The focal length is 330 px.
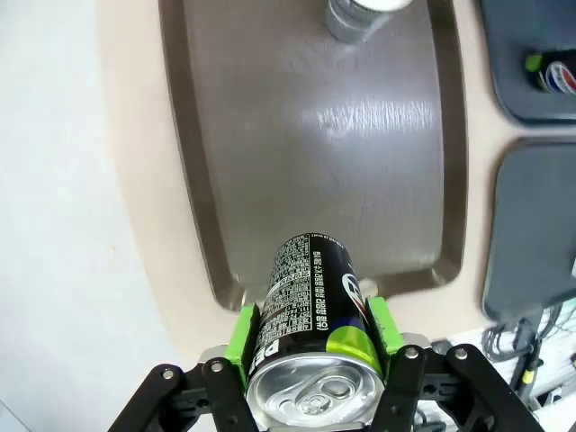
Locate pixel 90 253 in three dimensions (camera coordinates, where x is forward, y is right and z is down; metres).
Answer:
(0.371, -0.246, 0.039)

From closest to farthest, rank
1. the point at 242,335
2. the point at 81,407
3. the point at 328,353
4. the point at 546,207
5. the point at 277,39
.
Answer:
the point at 328,353, the point at 242,335, the point at 277,39, the point at 546,207, the point at 81,407

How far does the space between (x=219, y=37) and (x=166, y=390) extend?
0.992 ft

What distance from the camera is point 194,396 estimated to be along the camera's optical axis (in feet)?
0.330

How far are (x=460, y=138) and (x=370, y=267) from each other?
0.616ft

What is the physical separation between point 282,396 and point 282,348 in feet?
0.061

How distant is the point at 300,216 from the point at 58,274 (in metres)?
0.345

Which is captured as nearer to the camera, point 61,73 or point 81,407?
point 61,73

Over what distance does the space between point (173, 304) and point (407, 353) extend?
336 millimetres

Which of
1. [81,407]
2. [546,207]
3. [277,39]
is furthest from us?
[81,407]

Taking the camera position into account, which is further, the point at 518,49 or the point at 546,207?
the point at 546,207

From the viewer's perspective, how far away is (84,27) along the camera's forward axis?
27.2 cm

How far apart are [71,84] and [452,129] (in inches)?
17.34

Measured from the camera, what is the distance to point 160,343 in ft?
1.421

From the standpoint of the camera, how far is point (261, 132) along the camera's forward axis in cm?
31.4

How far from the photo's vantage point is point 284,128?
314 millimetres

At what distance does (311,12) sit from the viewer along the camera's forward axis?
0.276 m

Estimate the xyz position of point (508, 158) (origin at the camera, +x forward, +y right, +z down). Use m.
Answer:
(0.346, 0.296, -0.083)

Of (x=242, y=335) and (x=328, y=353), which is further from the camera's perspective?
(x=242, y=335)

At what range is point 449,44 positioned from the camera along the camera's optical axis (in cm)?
29.5

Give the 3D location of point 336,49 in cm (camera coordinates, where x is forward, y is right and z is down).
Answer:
(29.2, 5.5, -17.4)

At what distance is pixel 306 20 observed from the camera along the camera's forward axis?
27.9cm

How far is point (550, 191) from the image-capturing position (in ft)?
1.214
